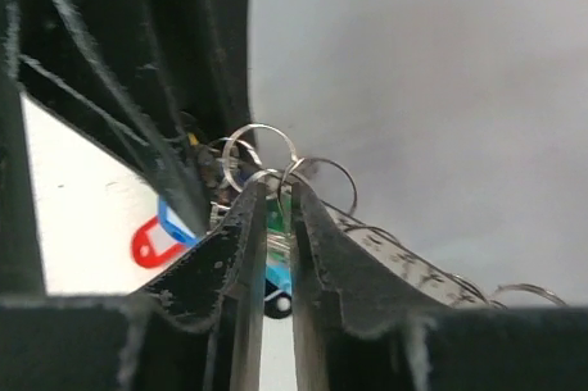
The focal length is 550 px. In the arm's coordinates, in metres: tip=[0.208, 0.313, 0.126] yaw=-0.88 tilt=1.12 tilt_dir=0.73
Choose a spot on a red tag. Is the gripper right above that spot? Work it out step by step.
Red tag: at (148, 258)
Spot straight below the gripper: (298, 221)
Gap right in the picture ≈ -0.074 m
Gap up in the picture ≈ -0.017 m
Picture right, in the arm's axes = (cos(yaw), sin(yaw)) = (cos(-0.88), sin(-0.88)) = (0.637, -0.771)
Picture up, in the arm's axes = (-sin(yaw), cos(yaw)) = (0.771, 0.637)
Move = gap right × picture right + gap up × picture up = -0.074 × (0.637, -0.771) + (-0.017) × (0.771, 0.637) = (-0.060, 0.046) m
Target = tip + move = (0.208, 0.313) + (-0.060, 0.046) = (0.148, 0.359) m
Distance to move = √((-0.060)² + 0.046²) = 0.076 m
Lined up (within 0.02 m)? 0.076 ≥ 0.02, so no
